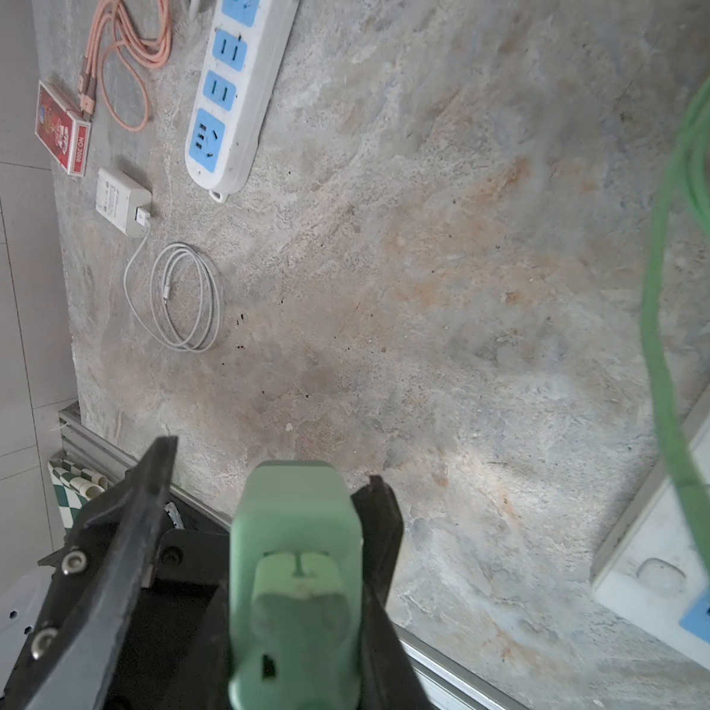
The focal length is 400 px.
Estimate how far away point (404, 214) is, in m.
0.265
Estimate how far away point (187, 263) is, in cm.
41.2
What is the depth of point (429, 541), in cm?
30.7
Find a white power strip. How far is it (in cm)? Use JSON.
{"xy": [249, 23], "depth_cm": 27.5}
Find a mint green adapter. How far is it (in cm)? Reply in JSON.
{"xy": [312, 661], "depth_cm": 6.3}
